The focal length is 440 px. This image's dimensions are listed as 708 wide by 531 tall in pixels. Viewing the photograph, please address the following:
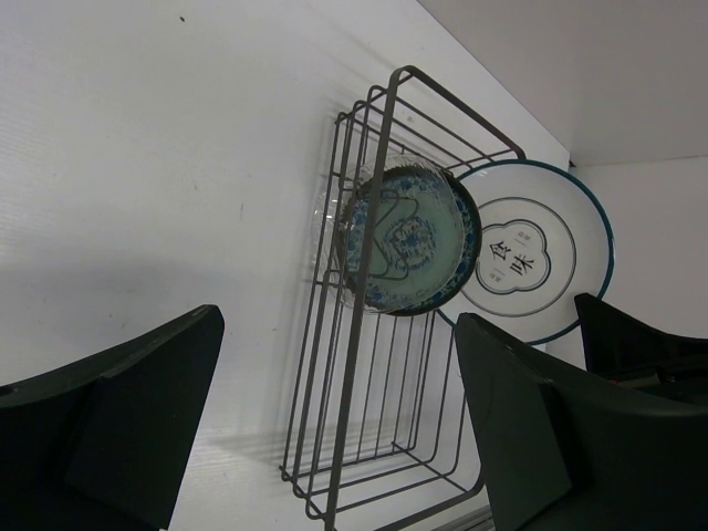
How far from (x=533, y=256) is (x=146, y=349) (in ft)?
1.26

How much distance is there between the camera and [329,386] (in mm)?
467

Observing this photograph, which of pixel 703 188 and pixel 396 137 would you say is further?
pixel 703 188

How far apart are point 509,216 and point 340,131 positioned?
196mm

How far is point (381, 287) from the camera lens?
0.41 m

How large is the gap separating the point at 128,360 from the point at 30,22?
29.6 cm

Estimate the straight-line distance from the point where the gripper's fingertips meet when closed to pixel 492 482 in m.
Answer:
0.07

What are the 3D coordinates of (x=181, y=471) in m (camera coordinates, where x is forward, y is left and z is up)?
(0.121, 0.048, -0.057)

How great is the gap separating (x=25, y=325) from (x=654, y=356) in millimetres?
454

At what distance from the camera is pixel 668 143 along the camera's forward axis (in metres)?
0.79

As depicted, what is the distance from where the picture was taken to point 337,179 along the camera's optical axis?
18.22 inches

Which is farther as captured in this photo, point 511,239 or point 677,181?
point 677,181

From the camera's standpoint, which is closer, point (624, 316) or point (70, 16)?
point (70, 16)

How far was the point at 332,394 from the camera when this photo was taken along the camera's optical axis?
0.47 metres

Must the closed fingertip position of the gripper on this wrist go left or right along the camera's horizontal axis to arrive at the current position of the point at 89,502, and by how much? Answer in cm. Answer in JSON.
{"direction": "left", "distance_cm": 4.3}

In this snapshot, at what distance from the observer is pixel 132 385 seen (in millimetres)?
92

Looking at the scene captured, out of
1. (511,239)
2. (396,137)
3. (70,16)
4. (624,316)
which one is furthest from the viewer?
(396,137)

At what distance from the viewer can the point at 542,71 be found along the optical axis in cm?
63.9

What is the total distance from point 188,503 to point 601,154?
942 millimetres

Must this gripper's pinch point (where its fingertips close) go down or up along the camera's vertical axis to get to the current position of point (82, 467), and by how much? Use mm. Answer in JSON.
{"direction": "down", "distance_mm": 18}

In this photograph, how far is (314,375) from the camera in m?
0.46

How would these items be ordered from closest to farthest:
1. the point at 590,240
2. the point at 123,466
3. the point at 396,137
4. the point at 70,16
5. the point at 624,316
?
the point at 123,466 < the point at 70,16 < the point at 624,316 < the point at 590,240 < the point at 396,137

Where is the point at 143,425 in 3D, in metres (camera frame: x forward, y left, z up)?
(0.097, 0.048, -0.035)

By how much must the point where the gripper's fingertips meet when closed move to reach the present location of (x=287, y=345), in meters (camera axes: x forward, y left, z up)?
(0.280, 0.060, -0.059)

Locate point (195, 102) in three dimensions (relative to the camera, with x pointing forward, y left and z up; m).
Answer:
(0.351, 0.129, 0.136)

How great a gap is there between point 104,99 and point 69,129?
0.111 feet

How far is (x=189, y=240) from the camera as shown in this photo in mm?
355
